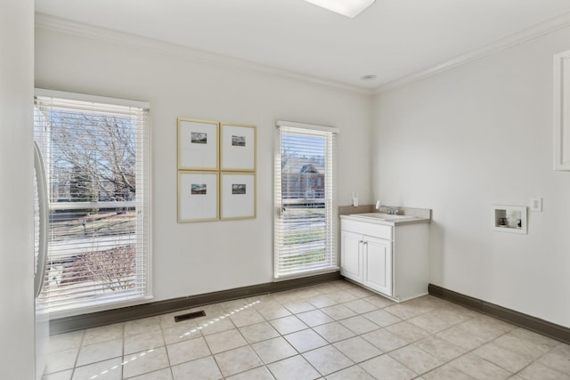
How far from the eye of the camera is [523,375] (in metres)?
2.03

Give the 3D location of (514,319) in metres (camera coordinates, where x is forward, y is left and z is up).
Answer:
(2.76, -2.22, -1.26)

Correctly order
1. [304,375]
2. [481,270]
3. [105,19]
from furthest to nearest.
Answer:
[481,270] → [105,19] → [304,375]

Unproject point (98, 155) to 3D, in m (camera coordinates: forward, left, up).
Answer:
(2.68, 1.75, 0.33)

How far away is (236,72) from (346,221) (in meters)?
2.38

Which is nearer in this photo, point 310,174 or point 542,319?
point 542,319

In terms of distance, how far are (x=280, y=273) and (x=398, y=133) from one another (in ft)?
8.15

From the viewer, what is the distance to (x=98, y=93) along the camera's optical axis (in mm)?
2678

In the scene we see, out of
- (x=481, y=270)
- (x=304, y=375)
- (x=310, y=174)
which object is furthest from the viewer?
(x=310, y=174)

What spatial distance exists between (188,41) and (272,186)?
71.3 inches

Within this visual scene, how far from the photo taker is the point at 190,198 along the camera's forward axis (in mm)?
3090

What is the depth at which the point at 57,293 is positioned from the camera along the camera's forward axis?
8.29ft

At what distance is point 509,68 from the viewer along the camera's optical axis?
2818 mm

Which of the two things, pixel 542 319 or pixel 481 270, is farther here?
pixel 481 270

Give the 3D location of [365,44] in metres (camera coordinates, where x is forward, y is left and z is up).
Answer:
(2.91, -0.82, 1.49)

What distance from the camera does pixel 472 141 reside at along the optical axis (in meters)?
3.13

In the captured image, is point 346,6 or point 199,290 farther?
point 199,290

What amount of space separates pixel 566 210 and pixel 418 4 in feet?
7.02

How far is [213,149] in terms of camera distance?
321 centimetres

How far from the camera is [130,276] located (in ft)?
9.30

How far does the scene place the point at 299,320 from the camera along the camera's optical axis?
9.36ft

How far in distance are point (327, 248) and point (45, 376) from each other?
120 inches

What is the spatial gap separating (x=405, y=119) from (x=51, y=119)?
3.94 metres
